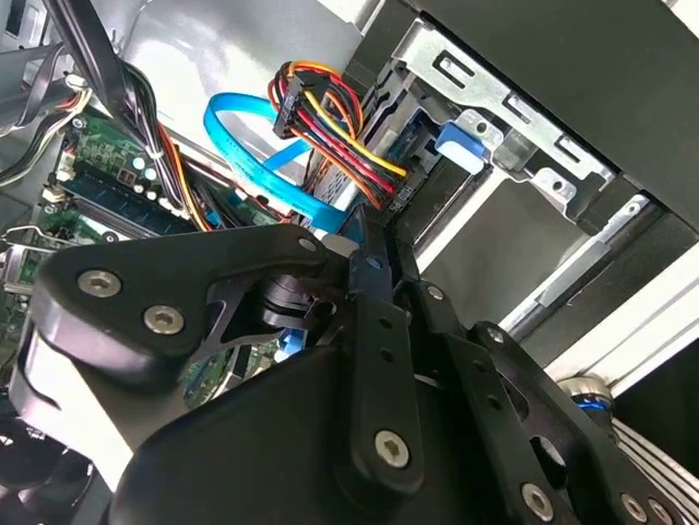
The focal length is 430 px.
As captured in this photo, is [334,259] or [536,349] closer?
[334,259]

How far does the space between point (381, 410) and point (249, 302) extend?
5.1 cm

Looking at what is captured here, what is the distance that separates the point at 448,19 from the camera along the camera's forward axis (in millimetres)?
111

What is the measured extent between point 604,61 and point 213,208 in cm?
20.6

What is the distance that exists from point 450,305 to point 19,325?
0.389m

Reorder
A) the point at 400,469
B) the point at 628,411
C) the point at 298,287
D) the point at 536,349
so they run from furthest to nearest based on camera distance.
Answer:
the point at 628,411
the point at 536,349
the point at 298,287
the point at 400,469

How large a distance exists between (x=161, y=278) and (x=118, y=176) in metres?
0.246

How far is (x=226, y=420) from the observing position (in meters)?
0.066

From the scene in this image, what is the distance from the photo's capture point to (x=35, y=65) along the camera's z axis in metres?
0.206

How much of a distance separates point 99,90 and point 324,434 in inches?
7.25

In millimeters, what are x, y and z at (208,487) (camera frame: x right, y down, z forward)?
(-18, 30, 56)

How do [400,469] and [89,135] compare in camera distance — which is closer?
[400,469]

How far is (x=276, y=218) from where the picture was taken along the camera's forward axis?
0.265 metres

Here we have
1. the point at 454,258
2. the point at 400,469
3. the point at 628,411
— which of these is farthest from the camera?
the point at 628,411

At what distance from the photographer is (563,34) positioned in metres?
0.112

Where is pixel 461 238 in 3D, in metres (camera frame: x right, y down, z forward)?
(0.073, -0.013, 0.279)

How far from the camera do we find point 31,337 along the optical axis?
0.234ft

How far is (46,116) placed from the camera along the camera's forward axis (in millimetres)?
270

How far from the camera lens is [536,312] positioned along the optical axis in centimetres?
16.6

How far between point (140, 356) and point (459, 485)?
57 millimetres

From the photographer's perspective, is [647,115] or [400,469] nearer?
[400,469]

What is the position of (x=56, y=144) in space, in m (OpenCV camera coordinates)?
(-0.195, -0.076, 0.285)

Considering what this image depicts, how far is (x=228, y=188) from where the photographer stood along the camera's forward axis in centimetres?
25.8
